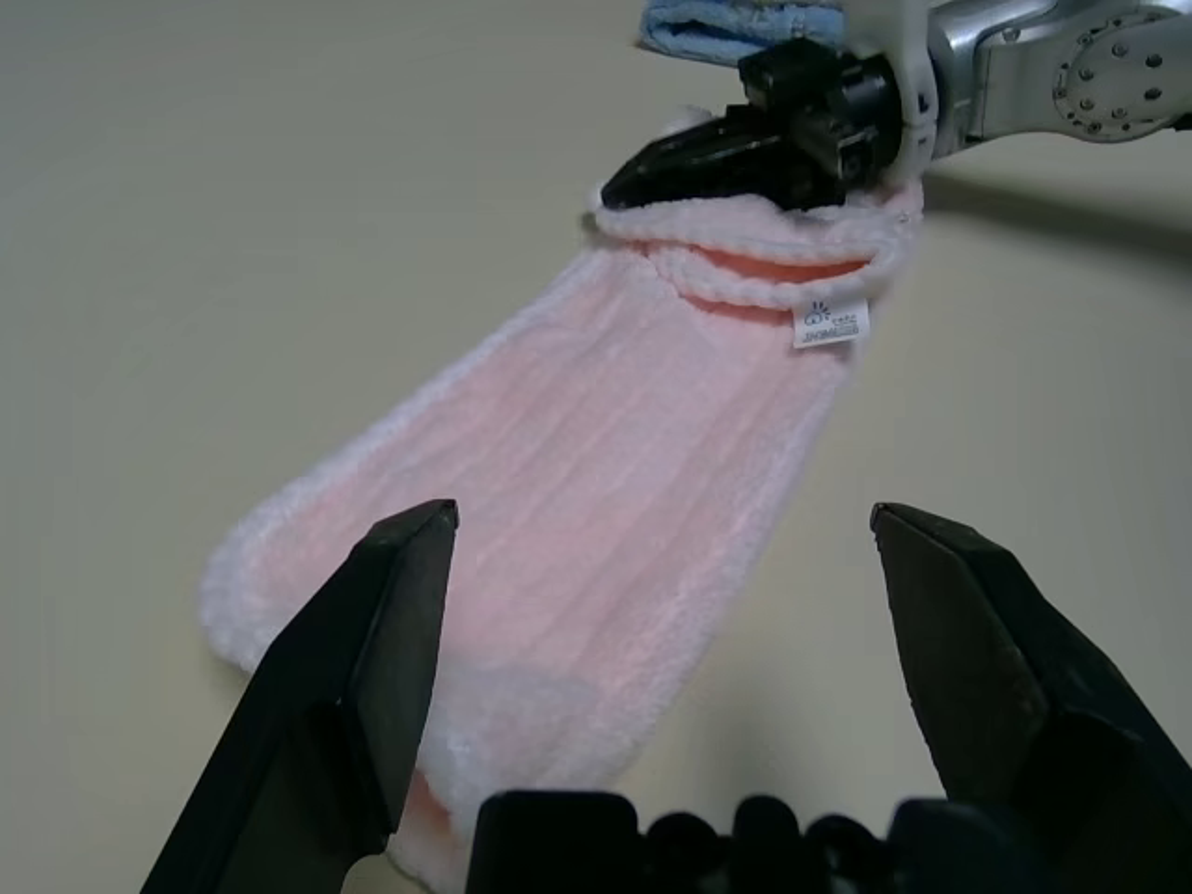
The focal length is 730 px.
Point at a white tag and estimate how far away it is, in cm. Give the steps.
Pixel: (829, 321)
Edges: (795, 326), (869, 315)
Size in the image = sqrt((869 - 795)^2 + (326 - 315)^2) = 75 px
Physical size: about 2.8 cm
Distance = focal length * physical size / size in the image = 730 * 2.8 / 75 = 27.3 cm
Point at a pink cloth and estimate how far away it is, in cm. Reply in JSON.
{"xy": [619, 442], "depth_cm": 23.4}
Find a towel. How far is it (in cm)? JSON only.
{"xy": [717, 32], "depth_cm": 49.3}
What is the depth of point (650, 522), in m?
0.214
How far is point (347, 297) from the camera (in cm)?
30.1
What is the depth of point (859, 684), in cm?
18.9
